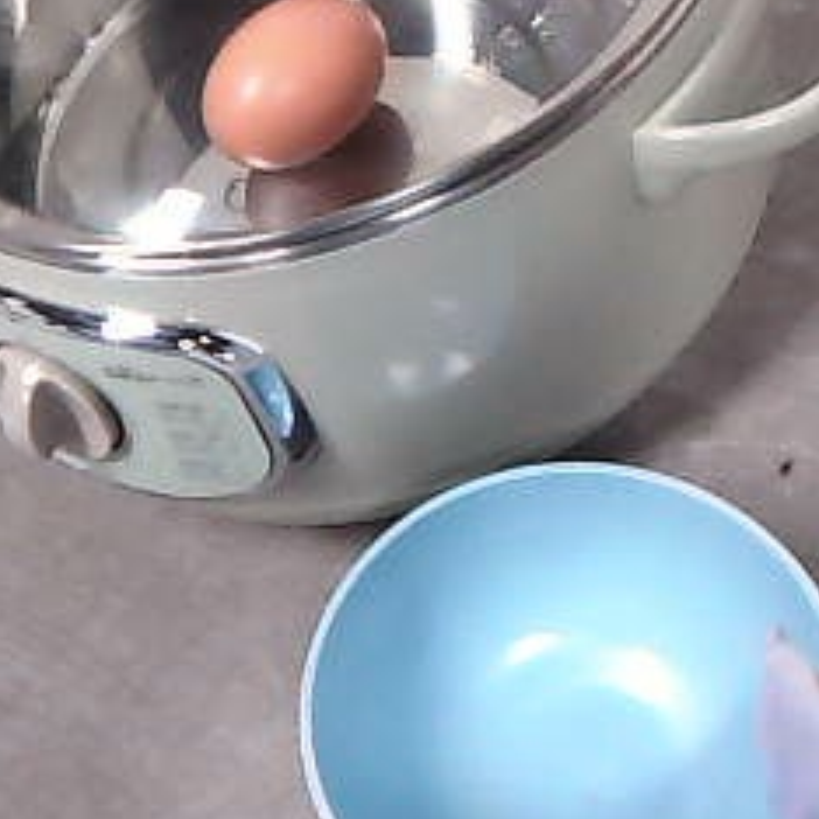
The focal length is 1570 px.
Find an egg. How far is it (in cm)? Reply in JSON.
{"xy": [295, 78], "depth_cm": 43.2}
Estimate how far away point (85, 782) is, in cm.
42.9
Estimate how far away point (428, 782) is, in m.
0.386
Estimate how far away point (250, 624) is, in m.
0.441
